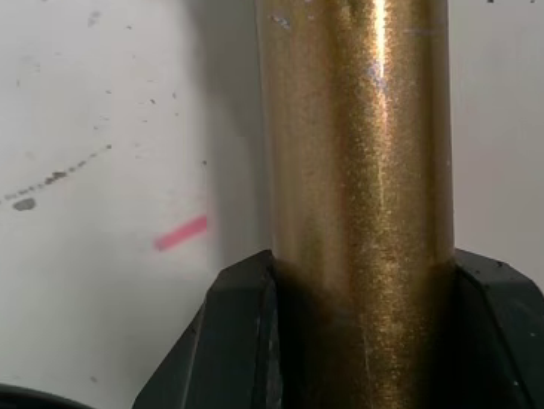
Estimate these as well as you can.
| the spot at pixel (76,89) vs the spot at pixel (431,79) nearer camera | The spot at pixel (431,79) |
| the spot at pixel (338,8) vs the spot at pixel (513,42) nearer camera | The spot at pixel (338,8) |
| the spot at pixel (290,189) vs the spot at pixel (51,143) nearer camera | The spot at pixel (290,189) |
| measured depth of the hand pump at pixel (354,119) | 0.076 metres |
